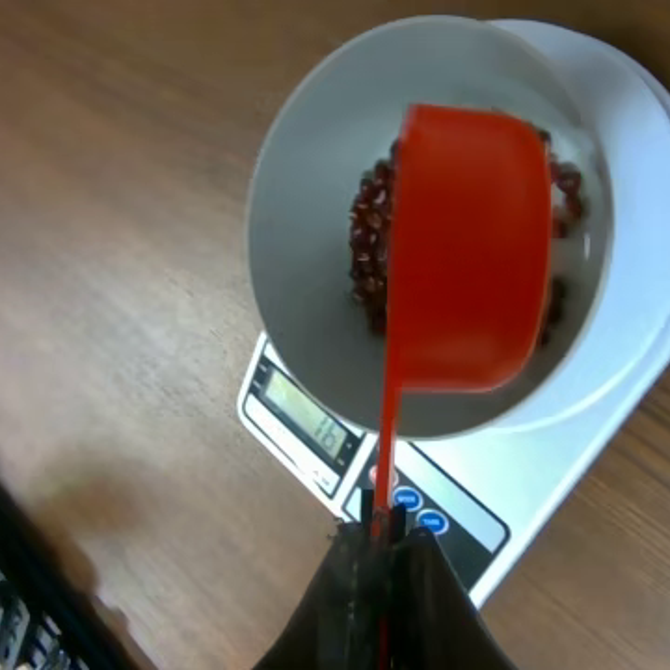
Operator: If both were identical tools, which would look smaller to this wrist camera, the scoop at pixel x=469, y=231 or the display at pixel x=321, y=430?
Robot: the display
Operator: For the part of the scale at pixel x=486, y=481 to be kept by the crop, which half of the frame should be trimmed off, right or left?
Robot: left
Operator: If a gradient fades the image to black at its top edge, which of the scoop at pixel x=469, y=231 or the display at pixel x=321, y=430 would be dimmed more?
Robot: the scoop
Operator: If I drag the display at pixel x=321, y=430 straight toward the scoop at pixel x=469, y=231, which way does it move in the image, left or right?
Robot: right
